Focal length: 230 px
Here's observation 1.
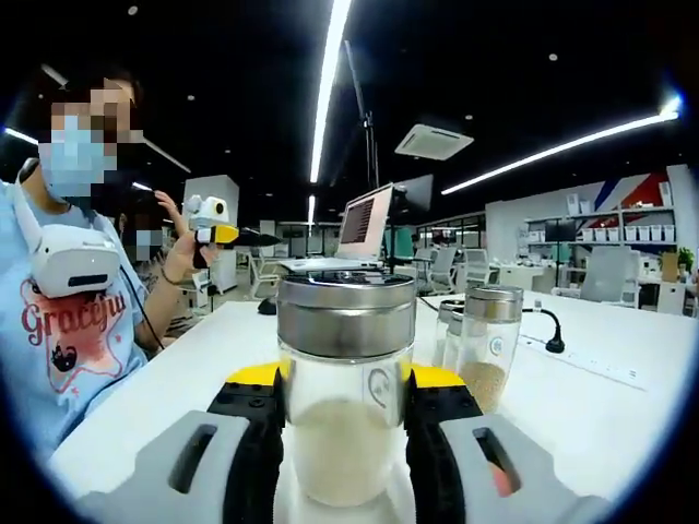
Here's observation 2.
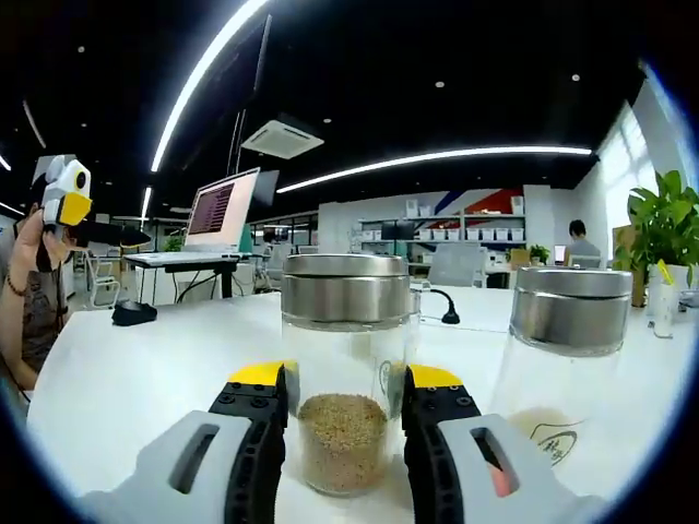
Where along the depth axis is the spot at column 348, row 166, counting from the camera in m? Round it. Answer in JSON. {"estimate_m": 4.3}
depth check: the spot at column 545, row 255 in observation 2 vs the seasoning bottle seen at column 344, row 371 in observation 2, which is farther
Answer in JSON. {"estimate": "spot at column 545, row 255 in observation 2"}
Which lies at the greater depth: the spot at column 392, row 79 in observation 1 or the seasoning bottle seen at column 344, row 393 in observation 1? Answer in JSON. {"estimate": "spot at column 392, row 79 in observation 1"}
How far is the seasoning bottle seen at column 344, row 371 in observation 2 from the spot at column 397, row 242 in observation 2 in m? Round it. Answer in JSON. {"estimate_m": 4.0}
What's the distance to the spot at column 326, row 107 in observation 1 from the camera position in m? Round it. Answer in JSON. {"estimate_m": 2.1}
